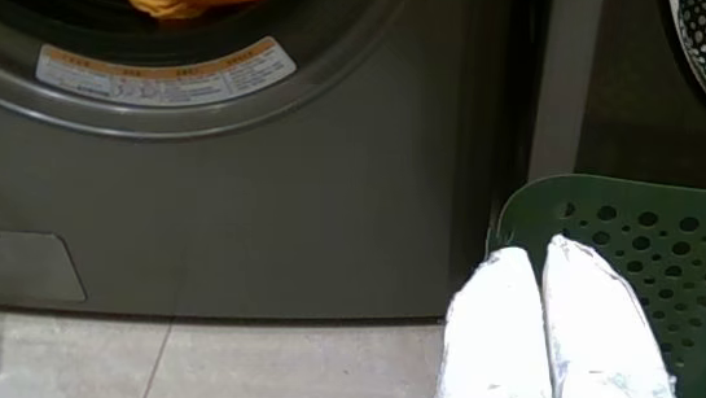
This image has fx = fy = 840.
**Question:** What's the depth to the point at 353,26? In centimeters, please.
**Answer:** 79.4 cm

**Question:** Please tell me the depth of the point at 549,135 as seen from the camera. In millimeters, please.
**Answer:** 835 mm

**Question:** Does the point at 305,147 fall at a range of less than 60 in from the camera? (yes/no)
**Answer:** yes

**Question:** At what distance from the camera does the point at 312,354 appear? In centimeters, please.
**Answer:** 104.0 cm

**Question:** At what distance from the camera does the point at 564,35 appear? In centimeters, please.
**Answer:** 75.5 cm

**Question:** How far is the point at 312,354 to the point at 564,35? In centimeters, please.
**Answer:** 50.3 cm

